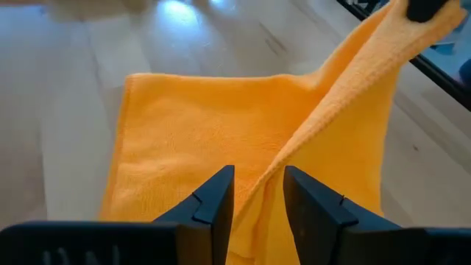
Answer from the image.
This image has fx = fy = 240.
[request] How should I move, left or right, to get my gripper in line with the towel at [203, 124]? Format: JSON
[reply] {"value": "left"}
[request] Would the towel remain out ahead of the end effector after it moves 9 inches forward? Format: JSON
[reply] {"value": false}
